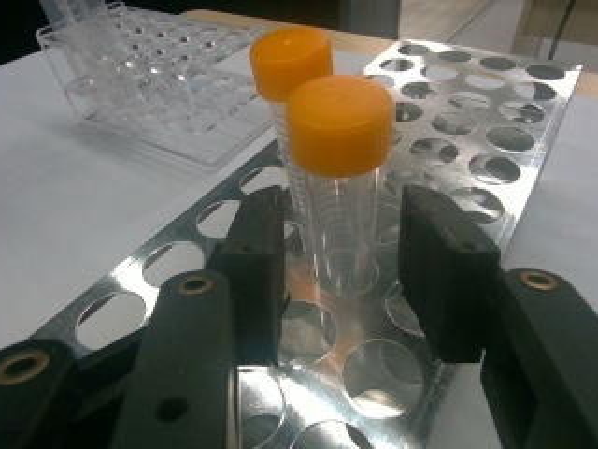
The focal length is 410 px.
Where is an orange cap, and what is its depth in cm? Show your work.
Pixel: (339, 107)
Opposite edges: (288, 126), (391, 126)
Size in the image = 391 - 288 = 103 px
Physical size ≈ 1.9 cm
Depth = focal length · physical size / size in the image = 410 · 1.9 / 103 = 7.6 cm
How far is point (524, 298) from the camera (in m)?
0.067
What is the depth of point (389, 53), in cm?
23.5
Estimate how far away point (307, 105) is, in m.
0.078
